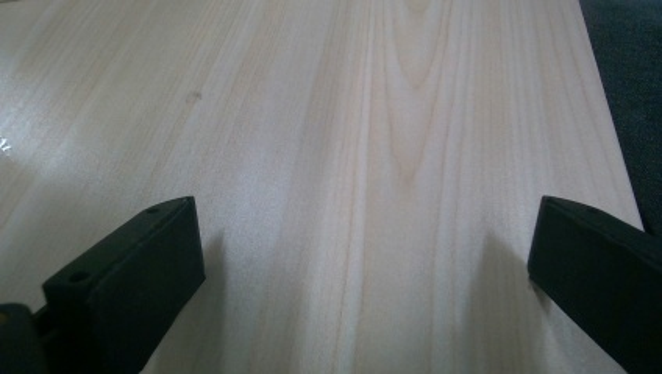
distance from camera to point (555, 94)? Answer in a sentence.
From the lens, point (555, 94) is about 0.127m away.
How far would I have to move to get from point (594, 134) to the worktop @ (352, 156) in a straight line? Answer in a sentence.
The real-world distance between point (594, 134) and the worktop @ (352, 156) is approximately 0.086m.
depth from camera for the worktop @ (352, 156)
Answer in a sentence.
The image puts the worktop @ (352, 156) at a depth of 0.115m.
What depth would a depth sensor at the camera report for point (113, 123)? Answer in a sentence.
From where the picture was taken, point (113, 123) is about 0.121m away.
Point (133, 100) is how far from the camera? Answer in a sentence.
The camera sees point (133, 100) at a depth of 0.125m.
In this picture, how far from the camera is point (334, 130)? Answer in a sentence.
In this image, the depth of point (334, 130) is roughly 0.120m.
